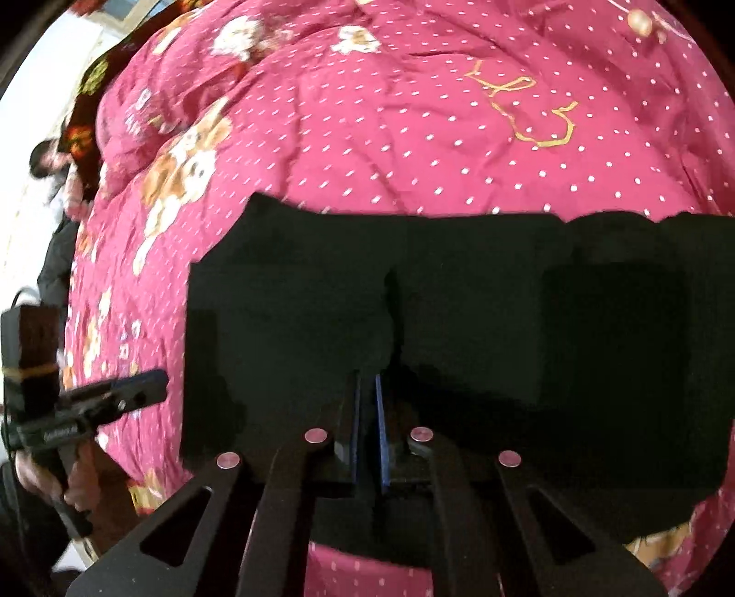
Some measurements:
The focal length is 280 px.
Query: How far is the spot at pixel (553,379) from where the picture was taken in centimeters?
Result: It's 10.5cm away.
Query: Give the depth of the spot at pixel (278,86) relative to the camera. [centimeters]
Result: The spot at pixel (278,86) sits about 21.9cm away.
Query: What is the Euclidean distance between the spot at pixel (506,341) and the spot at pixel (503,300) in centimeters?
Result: Around 2.0cm.
